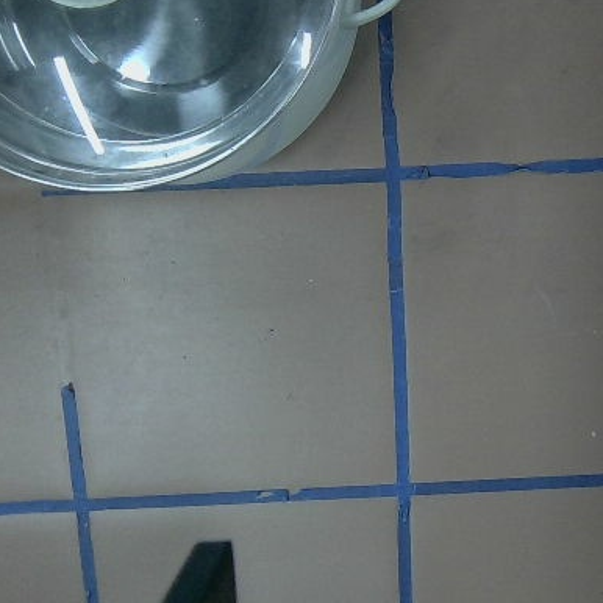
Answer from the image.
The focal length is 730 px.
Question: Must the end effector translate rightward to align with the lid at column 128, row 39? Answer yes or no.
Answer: no

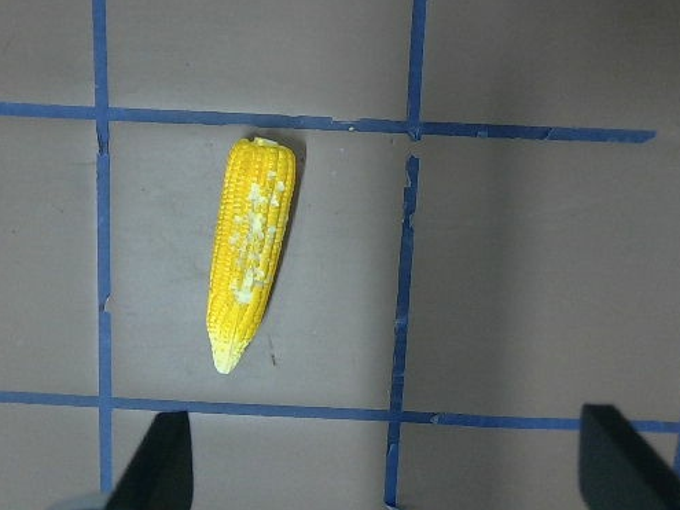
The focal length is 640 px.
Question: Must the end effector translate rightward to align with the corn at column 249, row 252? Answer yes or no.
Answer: no

